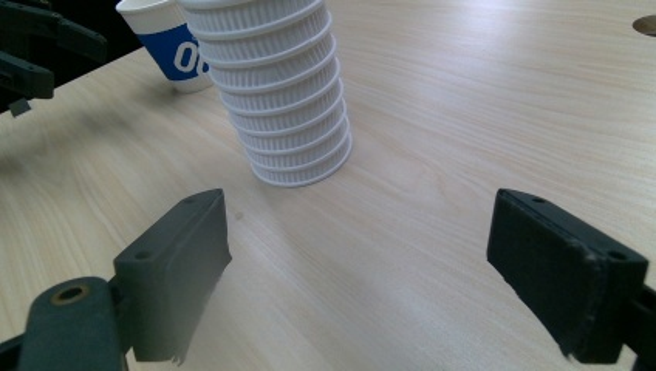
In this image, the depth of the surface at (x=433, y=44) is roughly 0.33 m.
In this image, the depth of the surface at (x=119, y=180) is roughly 0.27 m.
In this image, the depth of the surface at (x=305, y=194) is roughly 0.22 m.
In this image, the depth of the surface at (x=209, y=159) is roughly 0.27 m.
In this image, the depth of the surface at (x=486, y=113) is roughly 0.25 m.
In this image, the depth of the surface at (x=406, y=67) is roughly 0.31 m.
